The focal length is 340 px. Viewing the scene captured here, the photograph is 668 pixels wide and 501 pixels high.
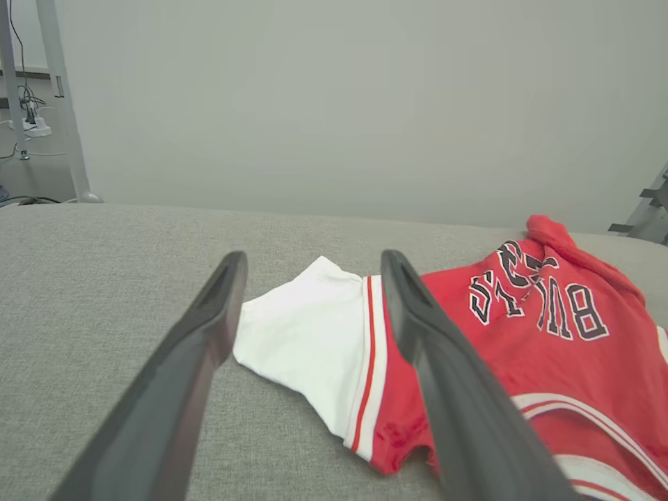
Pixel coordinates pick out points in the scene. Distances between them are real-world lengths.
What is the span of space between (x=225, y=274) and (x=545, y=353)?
289 millimetres

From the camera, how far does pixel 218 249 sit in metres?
0.335

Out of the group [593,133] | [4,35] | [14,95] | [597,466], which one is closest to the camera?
[597,466]

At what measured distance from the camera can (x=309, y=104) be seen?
0.581 m

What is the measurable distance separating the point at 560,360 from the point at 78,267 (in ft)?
1.359

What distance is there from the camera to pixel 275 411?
0.211 metres

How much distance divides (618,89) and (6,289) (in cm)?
95.2

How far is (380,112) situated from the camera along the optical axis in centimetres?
60.8

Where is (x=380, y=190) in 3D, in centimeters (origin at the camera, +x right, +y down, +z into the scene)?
(9.4, -12.3, 69.8)

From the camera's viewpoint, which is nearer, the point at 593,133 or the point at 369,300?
the point at 369,300

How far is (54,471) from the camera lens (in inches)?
6.29

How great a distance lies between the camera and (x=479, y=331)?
285 millimetres

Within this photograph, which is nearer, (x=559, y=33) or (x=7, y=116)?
(x=559, y=33)

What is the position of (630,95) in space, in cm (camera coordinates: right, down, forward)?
(55.8, -29.2, 65.9)

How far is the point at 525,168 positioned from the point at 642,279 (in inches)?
13.06

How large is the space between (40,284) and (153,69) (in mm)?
416

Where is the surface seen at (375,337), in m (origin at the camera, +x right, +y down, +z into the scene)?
(0.031, 0.066, 0.267)

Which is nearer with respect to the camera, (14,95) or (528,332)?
(528,332)

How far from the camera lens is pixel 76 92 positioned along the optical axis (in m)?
0.513

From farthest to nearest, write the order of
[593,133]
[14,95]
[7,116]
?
[7,116] > [14,95] > [593,133]

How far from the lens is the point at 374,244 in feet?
1.323

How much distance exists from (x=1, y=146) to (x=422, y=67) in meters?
1.769

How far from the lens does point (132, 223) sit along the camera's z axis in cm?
35.9
